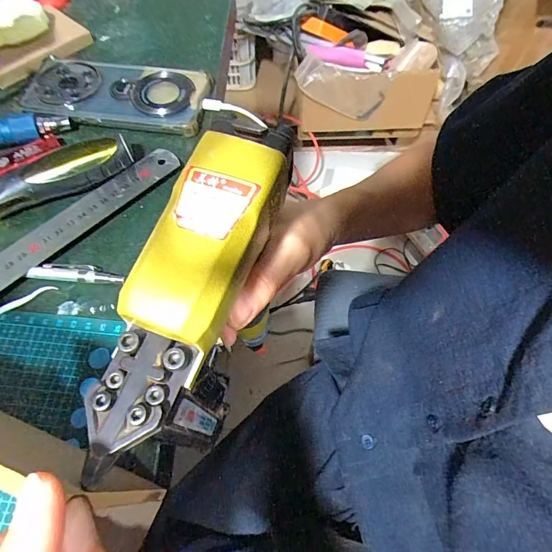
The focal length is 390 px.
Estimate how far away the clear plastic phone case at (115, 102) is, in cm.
36.4
